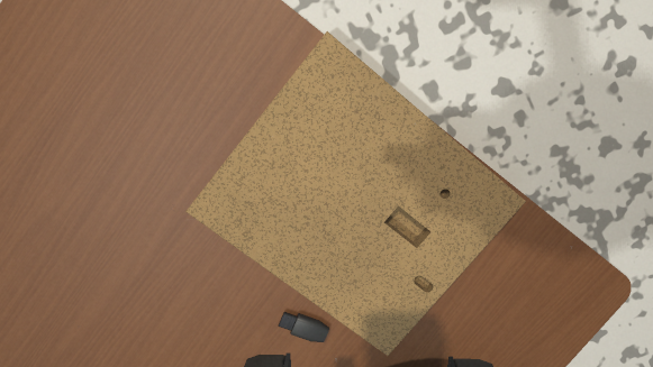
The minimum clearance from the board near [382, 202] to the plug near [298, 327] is 10mm.
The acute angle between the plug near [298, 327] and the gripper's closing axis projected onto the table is 22 deg.
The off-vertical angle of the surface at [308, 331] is 89 deg.
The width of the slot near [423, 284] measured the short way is 5mm.
